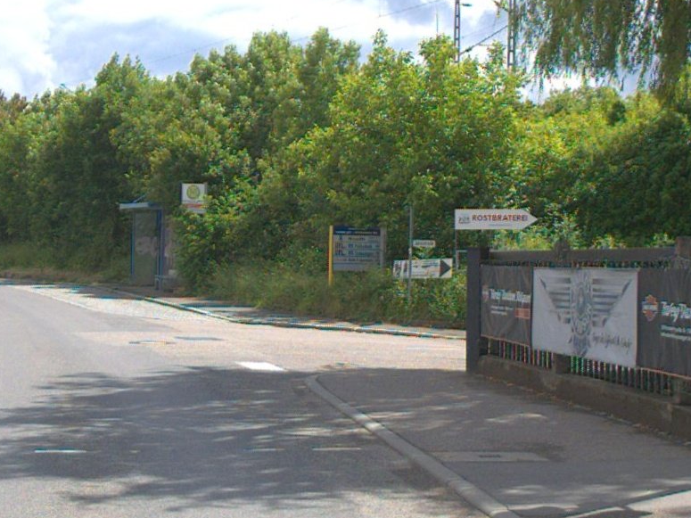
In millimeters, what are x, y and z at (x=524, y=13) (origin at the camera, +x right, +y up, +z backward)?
(2603, 3431, -21531)

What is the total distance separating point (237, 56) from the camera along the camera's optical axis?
51.6 metres

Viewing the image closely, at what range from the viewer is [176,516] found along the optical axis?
811cm

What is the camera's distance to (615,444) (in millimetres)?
10939

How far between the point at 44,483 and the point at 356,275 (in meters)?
26.7

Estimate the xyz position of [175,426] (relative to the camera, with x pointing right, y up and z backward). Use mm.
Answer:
(-1430, -1346, -12038)

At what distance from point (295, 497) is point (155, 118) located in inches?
1856

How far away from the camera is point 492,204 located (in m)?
37.4

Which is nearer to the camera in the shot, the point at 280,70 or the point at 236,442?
the point at 236,442

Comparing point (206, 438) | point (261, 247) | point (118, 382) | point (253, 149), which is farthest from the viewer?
point (253, 149)

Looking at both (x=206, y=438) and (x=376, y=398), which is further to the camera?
(x=376, y=398)

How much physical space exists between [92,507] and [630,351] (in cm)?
587

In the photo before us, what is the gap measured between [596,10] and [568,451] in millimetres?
7760

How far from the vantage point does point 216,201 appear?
4548cm

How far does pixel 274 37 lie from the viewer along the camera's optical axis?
1975 inches

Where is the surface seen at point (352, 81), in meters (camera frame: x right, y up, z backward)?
(0.17, 4.51, -38.51)

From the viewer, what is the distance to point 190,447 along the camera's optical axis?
35.5ft

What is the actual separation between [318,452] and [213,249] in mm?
34591

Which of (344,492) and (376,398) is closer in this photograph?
(344,492)

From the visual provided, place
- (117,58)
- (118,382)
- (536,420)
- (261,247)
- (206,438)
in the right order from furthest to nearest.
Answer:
(117,58), (261,247), (118,382), (536,420), (206,438)

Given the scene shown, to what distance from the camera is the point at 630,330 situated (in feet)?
41.7

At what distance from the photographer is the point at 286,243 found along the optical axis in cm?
4312

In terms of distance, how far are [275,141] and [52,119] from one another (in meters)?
30.3
